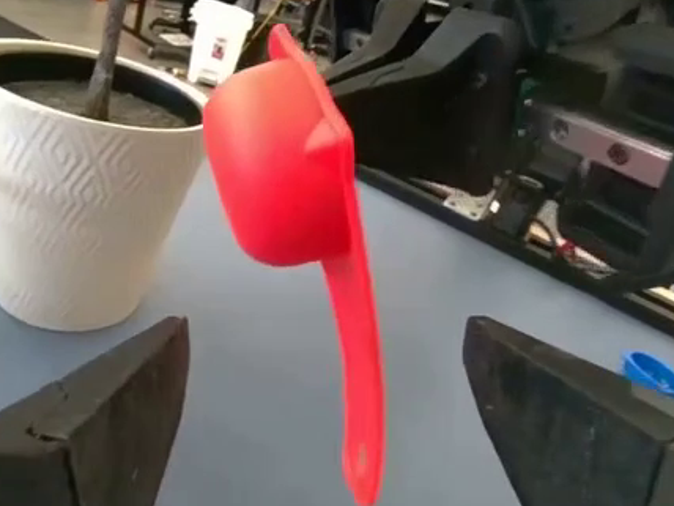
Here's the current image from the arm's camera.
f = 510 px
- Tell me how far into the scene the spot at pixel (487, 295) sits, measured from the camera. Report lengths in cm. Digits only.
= 54.1
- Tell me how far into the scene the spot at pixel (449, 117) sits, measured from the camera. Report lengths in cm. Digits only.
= 18.0
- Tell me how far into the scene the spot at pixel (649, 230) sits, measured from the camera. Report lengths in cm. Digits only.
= 15.0
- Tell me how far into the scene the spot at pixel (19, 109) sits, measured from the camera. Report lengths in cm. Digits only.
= 20.5
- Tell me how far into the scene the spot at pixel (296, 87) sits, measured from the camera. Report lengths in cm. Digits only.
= 13.6
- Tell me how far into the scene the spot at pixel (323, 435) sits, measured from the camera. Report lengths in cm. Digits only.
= 29.7
